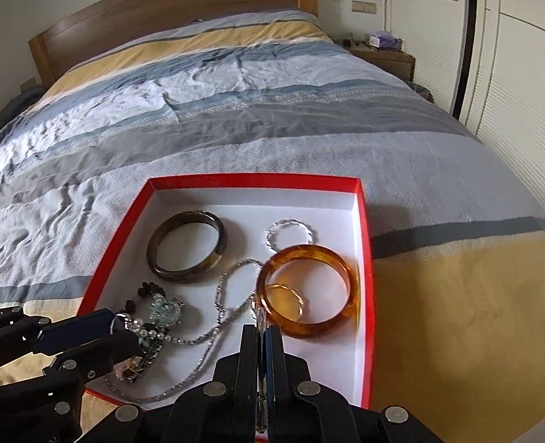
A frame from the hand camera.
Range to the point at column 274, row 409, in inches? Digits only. 3
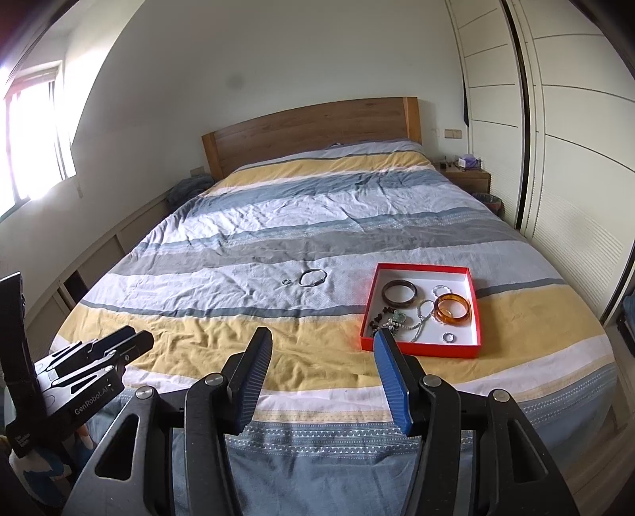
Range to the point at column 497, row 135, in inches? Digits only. 48
